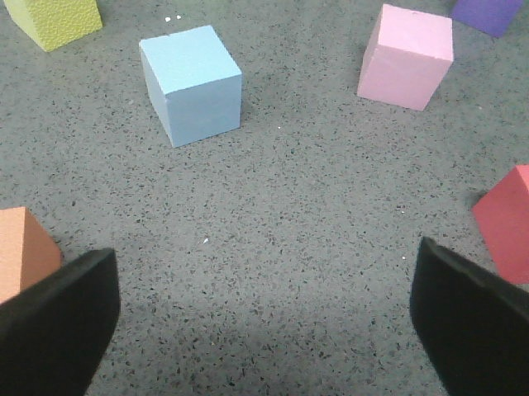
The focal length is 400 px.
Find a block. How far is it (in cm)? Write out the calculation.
Pixel: (193, 77)
Edge pixels: (183, 31), (207, 137)
Span in pixels = sqrt((207 - 183)**2 + (137 - 31)**2) = 109 px
Physical span ~ 8.3 cm
Depth = focal length * physical span / span in pixels = 400 * 8.3 / 109 = 30.5 cm
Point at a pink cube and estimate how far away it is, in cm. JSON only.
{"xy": [502, 210], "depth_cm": 28.5}
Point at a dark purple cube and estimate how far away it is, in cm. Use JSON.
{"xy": [491, 16], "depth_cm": 44.0}
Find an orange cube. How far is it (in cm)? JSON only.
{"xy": [30, 255], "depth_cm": 21.7}
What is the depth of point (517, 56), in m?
0.436
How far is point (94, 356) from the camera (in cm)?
8.6
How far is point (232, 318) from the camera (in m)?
0.257
